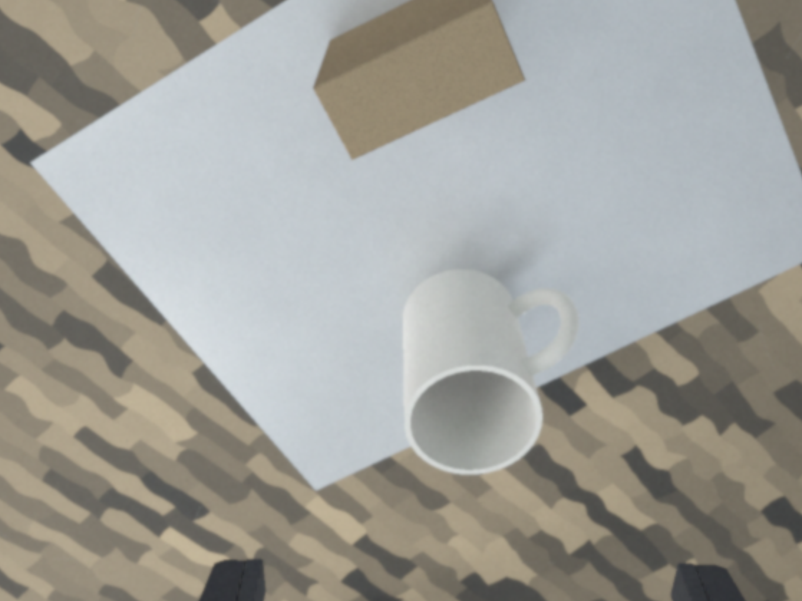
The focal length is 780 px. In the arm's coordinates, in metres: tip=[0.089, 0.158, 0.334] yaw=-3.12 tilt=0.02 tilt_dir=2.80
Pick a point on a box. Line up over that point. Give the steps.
Box: at (416, 65)
Spot straight below the gripper: (422, 104)
Offset right in the picture ≈ -0.003 m
Offset up in the picture ≈ 0.017 m
Picture right, in the arm's axes = (cos(yaw), sin(yaw)) = (cos(-3.12), sin(-3.12)) = (-1.000, -0.022)
Picture up, in the arm's axes = (-sin(yaw), cos(yaw)) = (0.022, -1.000)
Move = offset right · picture right + offset up · picture up = -0.003 · (-1.000, -0.022) + 0.017 · (0.022, -1.000) = (0.003, -0.017) m
Target = tip + move = (0.089, 0.158) + (0.003, -0.017) = (0.092, 0.141) m
Length of the move = √(0.003² + (-0.017)²) = 0.017 m
Already lined up (within 0.02 m)? 0.017 < 0.02, so yes
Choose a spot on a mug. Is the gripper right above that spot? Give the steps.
Mug: at (475, 402)
Spot straight below the gripper: (422, 104)
Offset right in the picture ≈ 0.039 m
Offset up in the picture ≈ -0.202 m
Picture right, in the arm's axes = (cos(yaw), sin(yaw)) = (cos(-3.12), sin(-3.12)) = (-1.000, -0.022)
Picture up, in the arm's axes = (-sin(yaw), cos(yaw)) = (0.022, -1.000)
Move = offset right · picture right + offset up · picture up = 0.039 · (-1.000, -0.022) + (-0.202) · (0.022, -1.000) = (-0.043, 0.201) m
Target = tip + move = (0.089, 0.158) + (-0.043, 0.201) = (0.046, 0.359) m
Length of the move = √((-0.043)² + 0.201²) = 0.206 m
Lined up (within 0.02 m)? 0.206 ≥ 0.02, so no
